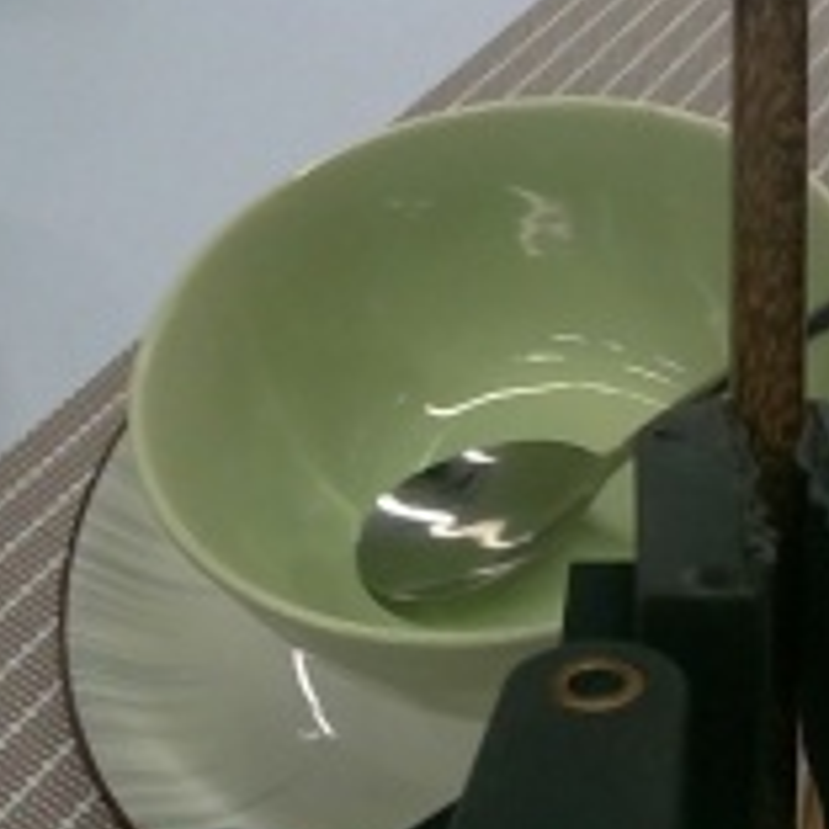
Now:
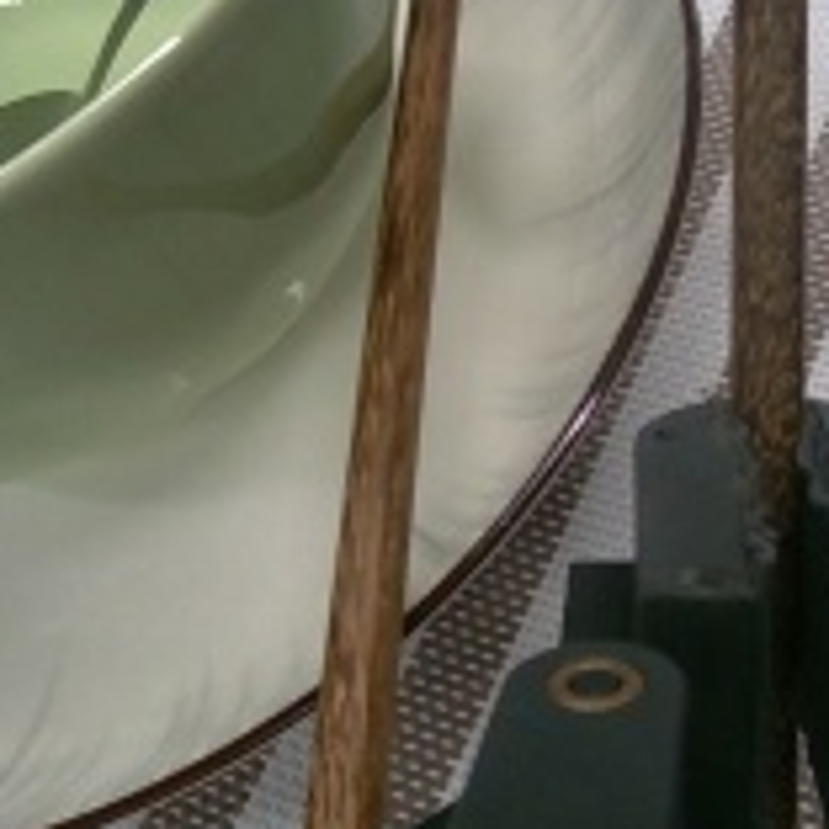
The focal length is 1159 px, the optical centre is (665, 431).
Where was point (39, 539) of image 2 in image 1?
hidden
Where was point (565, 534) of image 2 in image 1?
out of view
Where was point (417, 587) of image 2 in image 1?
out of view
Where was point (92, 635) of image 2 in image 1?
out of view
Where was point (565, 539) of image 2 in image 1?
out of view
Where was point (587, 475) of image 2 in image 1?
out of view
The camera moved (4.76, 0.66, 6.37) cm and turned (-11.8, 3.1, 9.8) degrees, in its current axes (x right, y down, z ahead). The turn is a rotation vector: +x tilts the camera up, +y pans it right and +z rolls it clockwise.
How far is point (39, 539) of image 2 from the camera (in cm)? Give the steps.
In image 1: hidden, so can't triangulate
Depth by eye ~ 15.1 cm
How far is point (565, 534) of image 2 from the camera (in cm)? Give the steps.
In image 1: out of view, so can't triangulate
Depth by eye ~ 14.9 cm
